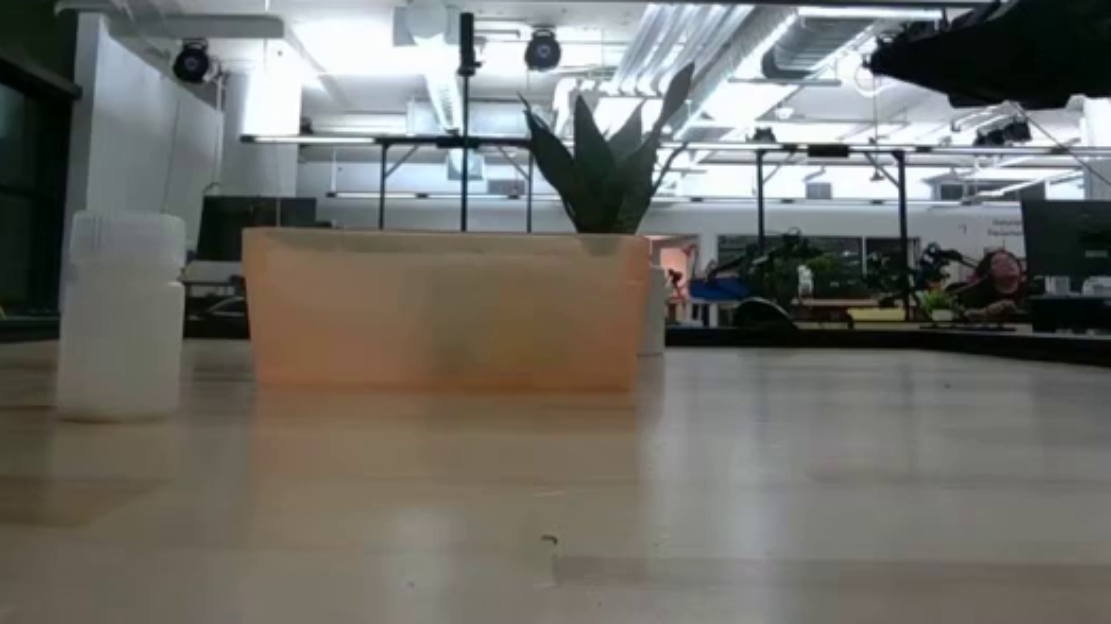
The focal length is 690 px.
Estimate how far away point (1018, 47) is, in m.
0.374
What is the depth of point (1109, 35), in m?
0.324
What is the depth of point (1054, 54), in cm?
35.4
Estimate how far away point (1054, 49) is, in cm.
35.3
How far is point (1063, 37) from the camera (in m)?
0.352
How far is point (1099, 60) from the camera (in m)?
0.361
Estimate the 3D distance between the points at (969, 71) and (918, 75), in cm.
2.4
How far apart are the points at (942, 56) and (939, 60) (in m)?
0.002
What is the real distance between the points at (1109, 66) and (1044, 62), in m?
0.042
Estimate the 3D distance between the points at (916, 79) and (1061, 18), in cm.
7.1
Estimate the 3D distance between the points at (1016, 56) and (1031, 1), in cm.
2.9
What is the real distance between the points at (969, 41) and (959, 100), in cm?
10.6
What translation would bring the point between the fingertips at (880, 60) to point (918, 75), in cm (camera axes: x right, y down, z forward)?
1.4, 1.2, -1.4
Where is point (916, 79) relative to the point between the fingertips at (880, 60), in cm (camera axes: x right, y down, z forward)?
2.3, 1.0, 0.3
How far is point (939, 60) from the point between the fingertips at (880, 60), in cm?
3.0
